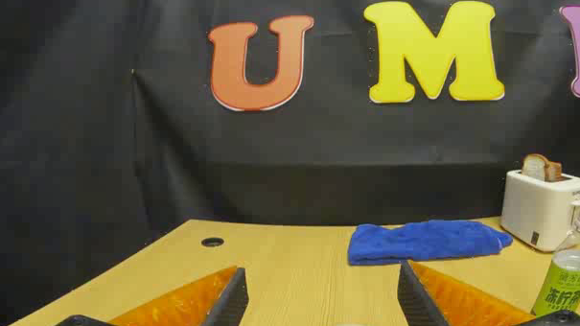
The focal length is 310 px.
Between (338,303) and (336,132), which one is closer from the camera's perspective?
(338,303)

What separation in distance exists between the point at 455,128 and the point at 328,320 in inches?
21.39

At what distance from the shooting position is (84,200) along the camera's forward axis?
714 millimetres

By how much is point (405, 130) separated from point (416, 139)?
3.6 cm

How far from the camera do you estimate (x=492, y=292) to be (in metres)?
0.353

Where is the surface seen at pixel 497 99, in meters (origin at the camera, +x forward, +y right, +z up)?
(0.591, 0.488, 0.167)

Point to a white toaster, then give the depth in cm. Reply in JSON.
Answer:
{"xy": [545, 207], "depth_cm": 41.5}

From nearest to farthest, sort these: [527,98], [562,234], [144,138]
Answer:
[562,234]
[527,98]
[144,138]

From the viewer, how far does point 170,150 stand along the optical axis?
835 millimetres

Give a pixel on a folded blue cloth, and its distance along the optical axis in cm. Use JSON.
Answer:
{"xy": [427, 241], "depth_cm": 54.0}

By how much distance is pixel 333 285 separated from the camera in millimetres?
462

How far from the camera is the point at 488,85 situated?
59.4cm

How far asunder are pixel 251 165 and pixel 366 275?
42.6 centimetres

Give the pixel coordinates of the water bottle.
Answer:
[570, 265]

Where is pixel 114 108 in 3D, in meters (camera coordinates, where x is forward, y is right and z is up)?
(0.790, -0.524, 0.171)

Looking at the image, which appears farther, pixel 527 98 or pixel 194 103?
pixel 194 103

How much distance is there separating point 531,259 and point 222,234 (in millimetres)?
666

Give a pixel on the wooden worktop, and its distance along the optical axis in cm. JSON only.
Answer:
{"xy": [292, 272], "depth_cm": 51.0}

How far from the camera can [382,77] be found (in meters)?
0.673

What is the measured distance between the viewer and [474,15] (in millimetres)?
575

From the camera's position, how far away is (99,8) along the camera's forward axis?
68.4 cm
